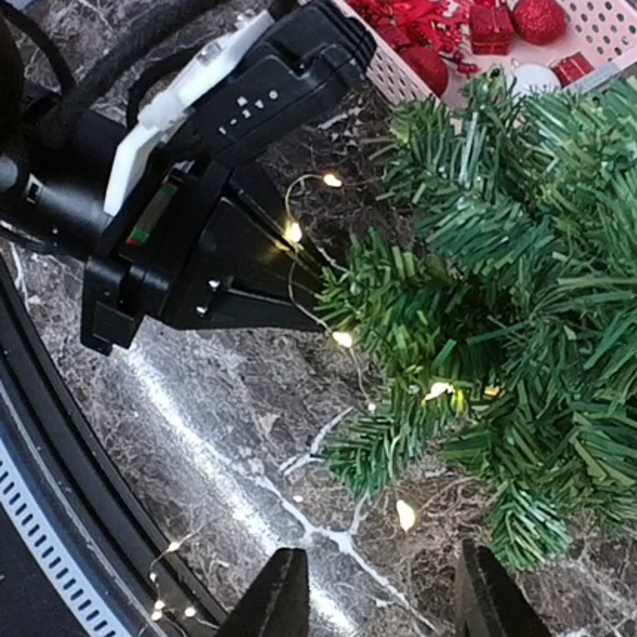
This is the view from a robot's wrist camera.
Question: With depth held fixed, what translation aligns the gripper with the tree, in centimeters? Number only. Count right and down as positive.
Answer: 6, -4

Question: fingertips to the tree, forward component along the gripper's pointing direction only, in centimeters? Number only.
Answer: 5

